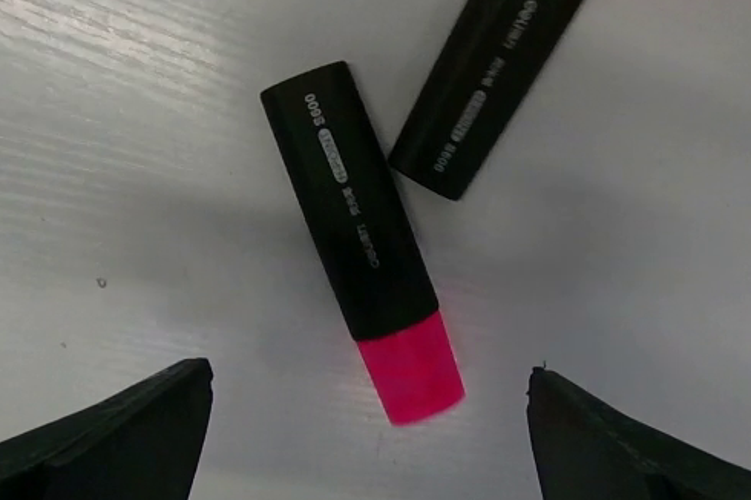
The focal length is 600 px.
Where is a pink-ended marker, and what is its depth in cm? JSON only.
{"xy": [339, 174], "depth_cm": 15.4}
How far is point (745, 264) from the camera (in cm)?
20.0
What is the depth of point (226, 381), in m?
0.183
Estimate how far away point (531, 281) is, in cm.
18.8
